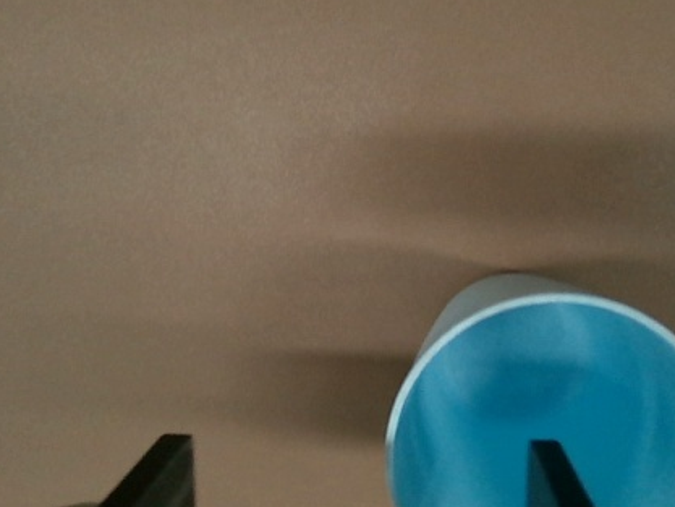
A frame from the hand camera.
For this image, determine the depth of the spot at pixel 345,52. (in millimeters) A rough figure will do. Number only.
211
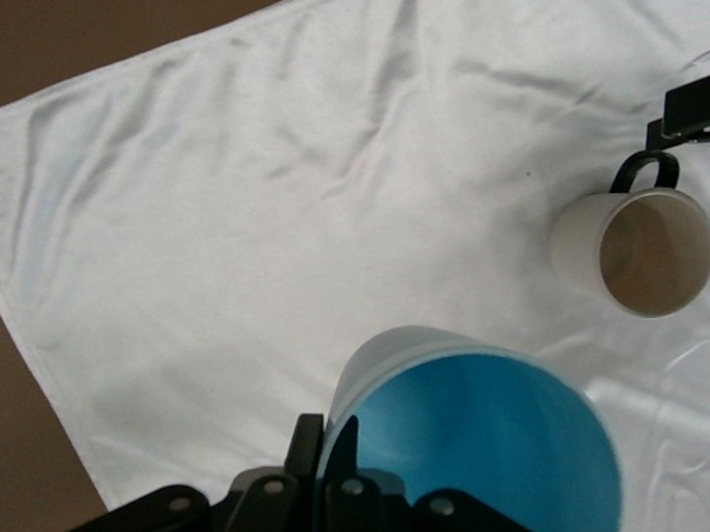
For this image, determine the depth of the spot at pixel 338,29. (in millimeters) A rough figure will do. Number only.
425
